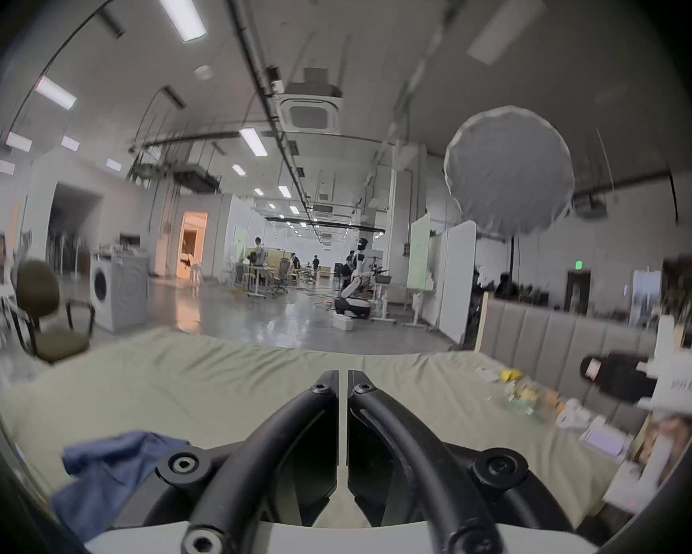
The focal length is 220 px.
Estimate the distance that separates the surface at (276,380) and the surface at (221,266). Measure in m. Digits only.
6.87
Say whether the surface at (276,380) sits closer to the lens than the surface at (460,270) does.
yes
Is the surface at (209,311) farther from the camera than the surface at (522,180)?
yes
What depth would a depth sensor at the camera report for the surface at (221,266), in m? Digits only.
6.49
